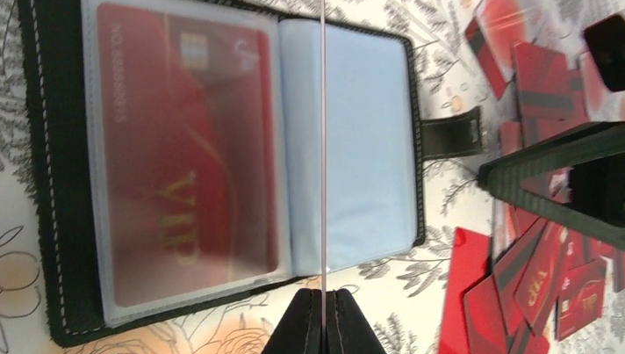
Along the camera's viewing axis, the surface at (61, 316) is 105mm out.
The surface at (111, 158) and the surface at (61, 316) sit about 45mm from each other.
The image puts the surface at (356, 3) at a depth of 172mm.
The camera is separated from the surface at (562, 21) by 304mm.
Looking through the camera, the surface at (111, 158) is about 110mm away.
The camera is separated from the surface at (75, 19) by 107mm.
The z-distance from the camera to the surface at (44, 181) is 103mm.
